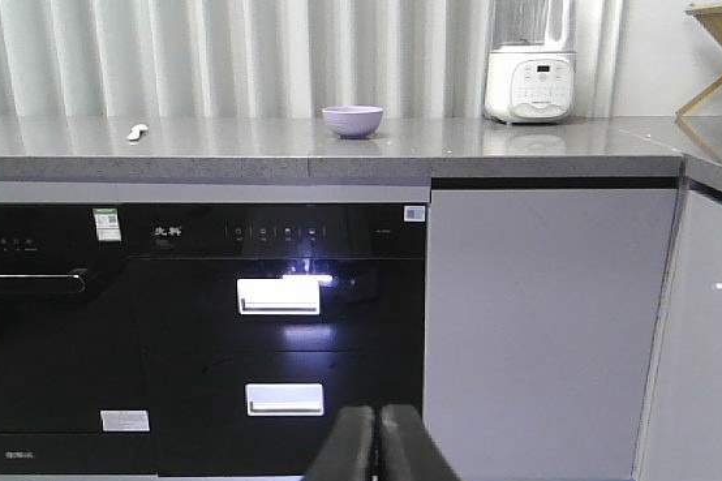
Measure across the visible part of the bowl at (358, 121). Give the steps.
Actual span ≈ 11.2 cm
Endpoints: (326, 121), (379, 121)
Span in the image = 379 − 326 = 53 px
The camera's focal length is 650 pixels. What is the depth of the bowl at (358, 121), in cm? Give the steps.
Depth = focal length × actual span / span in the image = 650 × 11.2 / 53 = 137.4 cm
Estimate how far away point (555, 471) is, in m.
1.444
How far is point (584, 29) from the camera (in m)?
1.654
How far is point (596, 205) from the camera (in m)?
1.203
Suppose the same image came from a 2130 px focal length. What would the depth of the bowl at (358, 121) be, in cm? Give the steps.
Depth = focal length × actual span / span in the image = 2130 × 11.2 / 53 = 450.1 cm
